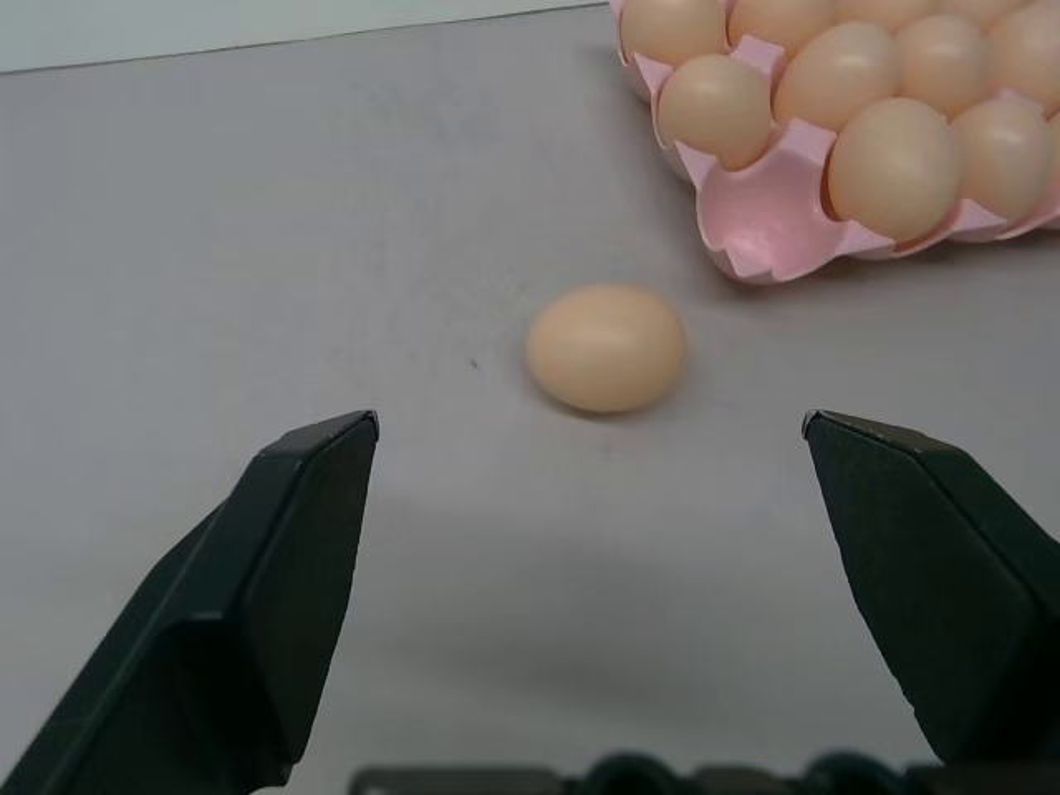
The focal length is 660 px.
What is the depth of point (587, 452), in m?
0.192
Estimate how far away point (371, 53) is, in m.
0.277
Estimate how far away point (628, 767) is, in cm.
6.0
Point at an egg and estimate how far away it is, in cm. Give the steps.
Location: (605, 346)
Opposite edges: (525, 348), (684, 348)
Span in the image = 684 − 525 = 159 px
Real span ≈ 4.7 cm
Depth = focal length × real span / span in the image = 660 × 4.7 / 159 = 19.5 cm
